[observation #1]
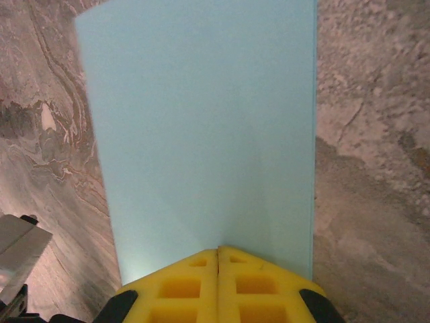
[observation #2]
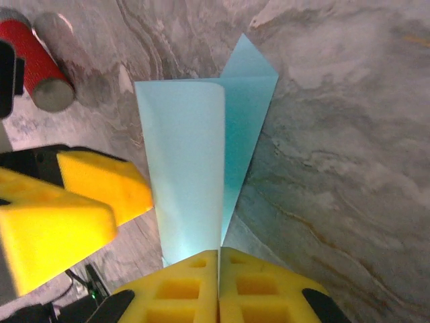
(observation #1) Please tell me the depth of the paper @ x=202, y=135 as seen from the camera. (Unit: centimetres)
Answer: The camera is separated from the paper @ x=202, y=135 by 9.1 centimetres.
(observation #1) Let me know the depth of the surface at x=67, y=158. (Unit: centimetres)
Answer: Measured from the camera, the surface at x=67, y=158 is 16.0 centimetres away.
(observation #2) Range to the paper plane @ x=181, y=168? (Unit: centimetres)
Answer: The estimated depth of the paper plane @ x=181, y=168 from the camera is 12.0 centimetres.
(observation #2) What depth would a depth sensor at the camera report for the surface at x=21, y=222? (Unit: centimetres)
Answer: The estimated depth of the surface at x=21, y=222 from the camera is 9.2 centimetres.
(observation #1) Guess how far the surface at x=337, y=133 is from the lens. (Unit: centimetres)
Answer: The camera is separated from the surface at x=337, y=133 by 6.4 centimetres.
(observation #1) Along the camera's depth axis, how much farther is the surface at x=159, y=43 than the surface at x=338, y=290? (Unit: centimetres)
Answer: The range offset of the surface at x=159, y=43 beyond the surface at x=338, y=290 is 2.5 centimetres.
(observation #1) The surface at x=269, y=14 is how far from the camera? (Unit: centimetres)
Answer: The depth of the surface at x=269, y=14 is 6.9 centimetres.
